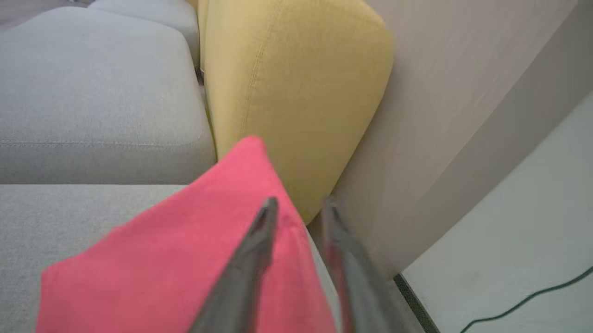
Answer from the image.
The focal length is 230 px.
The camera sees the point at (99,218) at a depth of 27.0 cm.
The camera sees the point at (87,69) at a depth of 55.7 cm.
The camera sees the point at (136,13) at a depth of 131.9 cm.
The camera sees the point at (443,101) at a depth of 38.3 cm.
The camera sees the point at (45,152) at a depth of 36.6 cm.
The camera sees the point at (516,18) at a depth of 29.0 cm.
